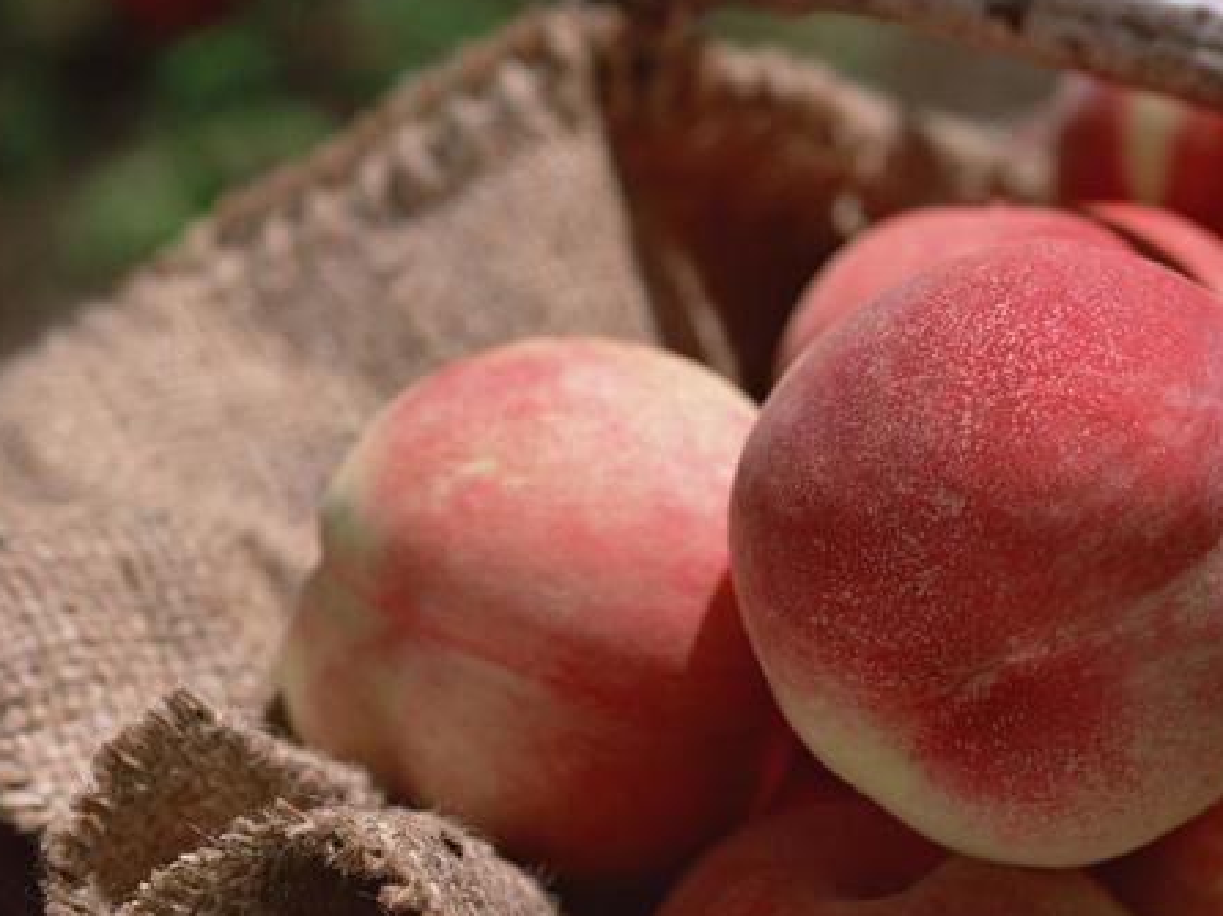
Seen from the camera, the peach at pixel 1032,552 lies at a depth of 36.8 cm.
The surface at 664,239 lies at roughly 54.3 cm from the camera.
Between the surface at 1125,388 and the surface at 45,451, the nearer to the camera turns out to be the surface at 1125,388.
